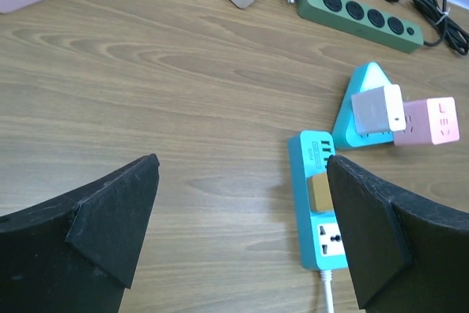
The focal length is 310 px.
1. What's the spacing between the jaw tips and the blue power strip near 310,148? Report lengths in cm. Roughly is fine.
The blue power strip near 310,148 is 24 cm away.
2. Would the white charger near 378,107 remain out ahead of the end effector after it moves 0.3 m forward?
No.
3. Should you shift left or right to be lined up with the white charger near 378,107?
Easy: right.
